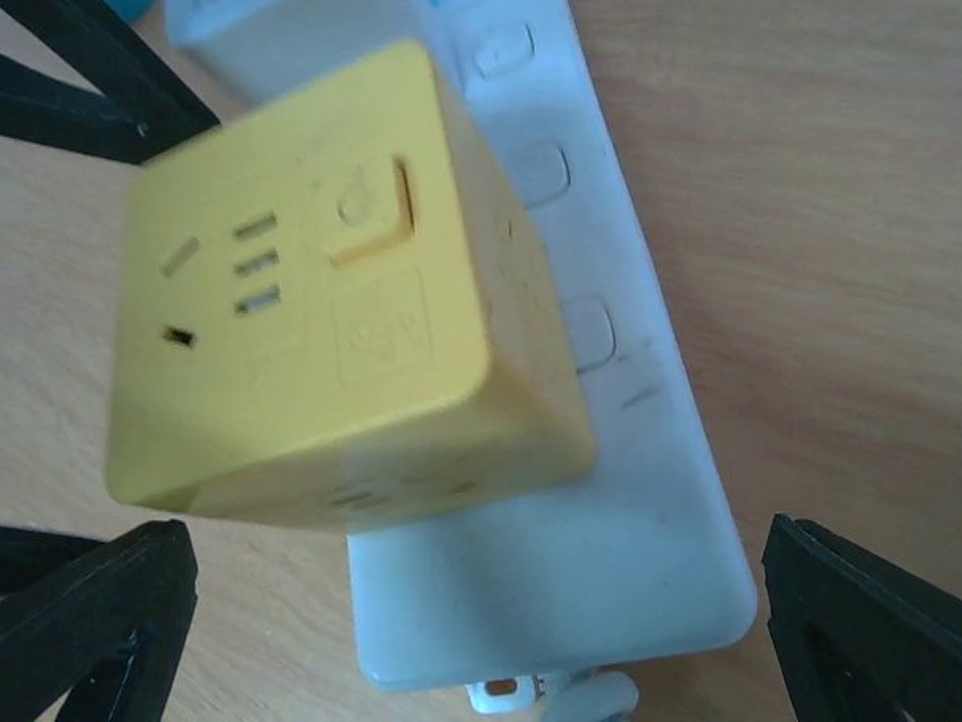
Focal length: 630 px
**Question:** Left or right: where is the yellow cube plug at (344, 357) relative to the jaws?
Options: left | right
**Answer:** left

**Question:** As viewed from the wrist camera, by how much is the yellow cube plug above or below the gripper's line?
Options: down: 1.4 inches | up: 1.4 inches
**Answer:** up: 1.4 inches

